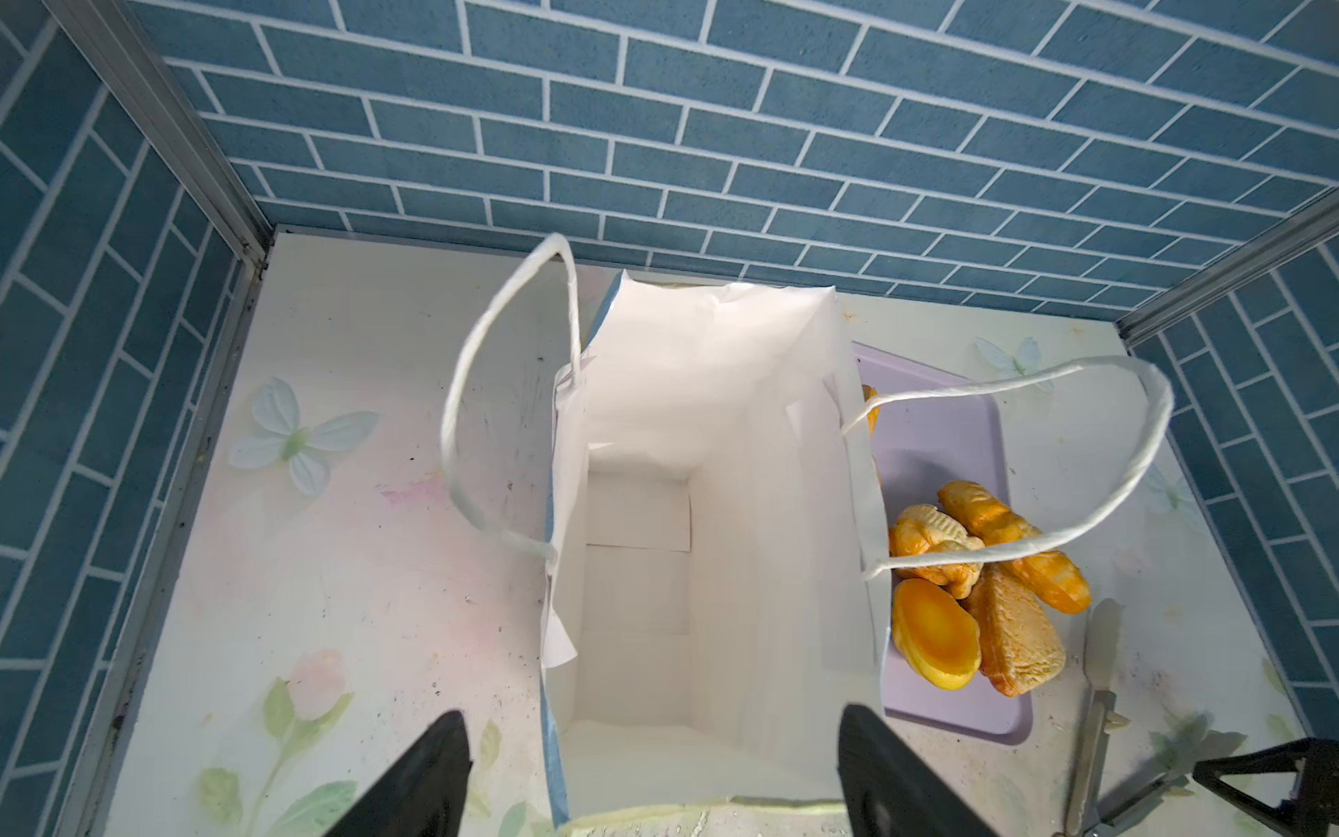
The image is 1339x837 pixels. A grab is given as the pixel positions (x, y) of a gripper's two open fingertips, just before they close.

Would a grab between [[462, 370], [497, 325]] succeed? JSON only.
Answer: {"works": false, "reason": "finger_hits_object"}

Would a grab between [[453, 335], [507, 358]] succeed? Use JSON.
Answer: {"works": true}

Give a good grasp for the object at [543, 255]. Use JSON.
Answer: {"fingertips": [[460, 339], [499, 355]]}

